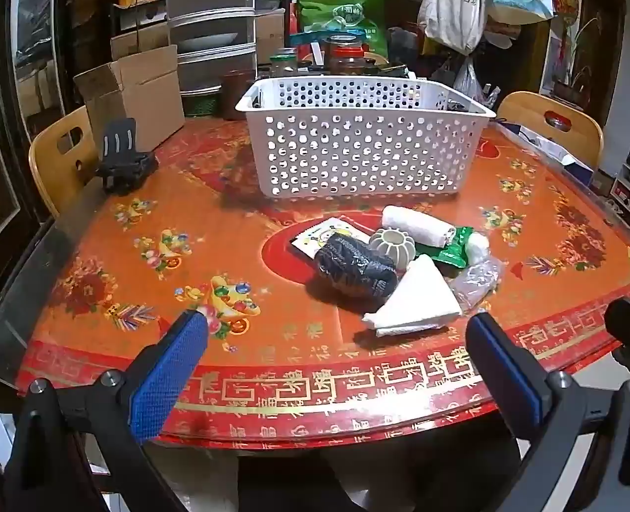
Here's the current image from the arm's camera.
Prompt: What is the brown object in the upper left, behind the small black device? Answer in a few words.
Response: An open cardboard box

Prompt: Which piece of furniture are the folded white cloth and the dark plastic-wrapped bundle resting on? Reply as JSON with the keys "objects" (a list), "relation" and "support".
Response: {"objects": ["folded white cloth", "dark plastic-wrapped bundle"], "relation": "on", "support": "table"}

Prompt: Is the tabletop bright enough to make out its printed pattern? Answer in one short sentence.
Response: Yes, the tabletop is lit well enough for its printed pattern to be seen clearly.

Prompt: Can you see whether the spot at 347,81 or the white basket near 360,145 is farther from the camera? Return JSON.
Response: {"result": "spot at 347,81"}

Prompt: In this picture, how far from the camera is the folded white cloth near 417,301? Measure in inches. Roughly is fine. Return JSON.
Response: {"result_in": 9}

